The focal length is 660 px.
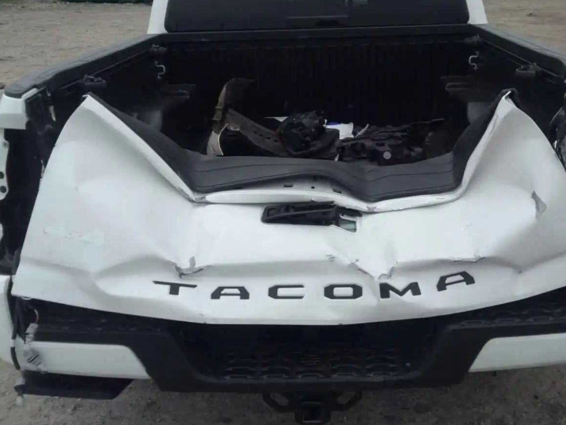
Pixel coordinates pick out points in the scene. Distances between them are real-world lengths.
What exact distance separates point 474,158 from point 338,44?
199cm

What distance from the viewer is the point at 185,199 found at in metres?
2.16

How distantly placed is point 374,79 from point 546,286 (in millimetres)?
2239

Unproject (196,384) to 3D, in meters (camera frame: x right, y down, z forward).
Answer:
(-0.26, 0.52, 2.06)

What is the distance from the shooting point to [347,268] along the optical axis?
6.38 feet

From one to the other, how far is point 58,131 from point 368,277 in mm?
1123

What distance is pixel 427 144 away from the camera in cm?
351

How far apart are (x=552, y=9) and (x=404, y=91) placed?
20938 millimetres

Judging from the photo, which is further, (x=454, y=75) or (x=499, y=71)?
(x=454, y=75)

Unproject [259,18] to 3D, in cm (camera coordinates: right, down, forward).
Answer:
(-14, -116, 386)

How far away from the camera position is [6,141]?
6.75 feet

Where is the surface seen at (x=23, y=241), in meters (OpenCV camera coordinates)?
(-0.83, 0.09, 2.17)

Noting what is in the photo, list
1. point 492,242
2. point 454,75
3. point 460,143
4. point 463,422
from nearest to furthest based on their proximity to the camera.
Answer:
1. point 492,242
2. point 460,143
3. point 463,422
4. point 454,75

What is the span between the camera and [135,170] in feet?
6.97

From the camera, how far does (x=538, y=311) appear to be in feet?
6.79

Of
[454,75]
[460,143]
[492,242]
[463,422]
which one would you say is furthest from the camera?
[454,75]

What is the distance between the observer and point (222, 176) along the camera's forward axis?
227 cm

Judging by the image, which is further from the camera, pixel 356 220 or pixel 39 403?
pixel 39 403

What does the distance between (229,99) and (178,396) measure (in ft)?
5.33

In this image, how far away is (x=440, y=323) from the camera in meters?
2.01

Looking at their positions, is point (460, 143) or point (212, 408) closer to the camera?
point (460, 143)

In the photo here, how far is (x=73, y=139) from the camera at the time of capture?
2.08 meters

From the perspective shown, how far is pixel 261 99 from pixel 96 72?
149 cm
